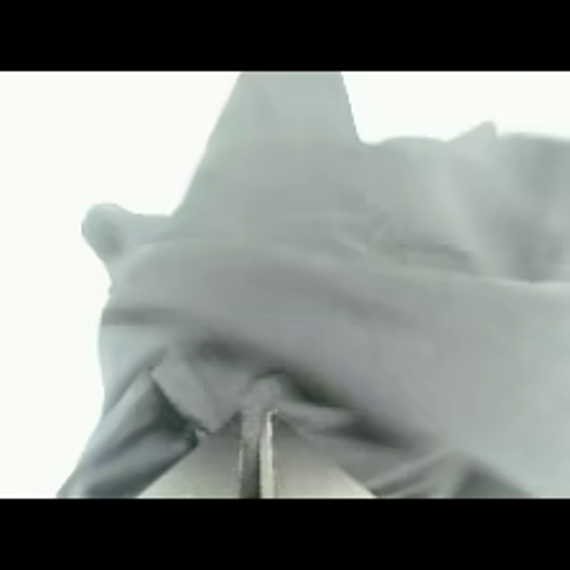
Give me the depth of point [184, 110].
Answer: 32.8 cm
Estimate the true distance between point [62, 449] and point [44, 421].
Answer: 1.9 cm
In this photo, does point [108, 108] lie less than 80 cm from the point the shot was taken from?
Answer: yes
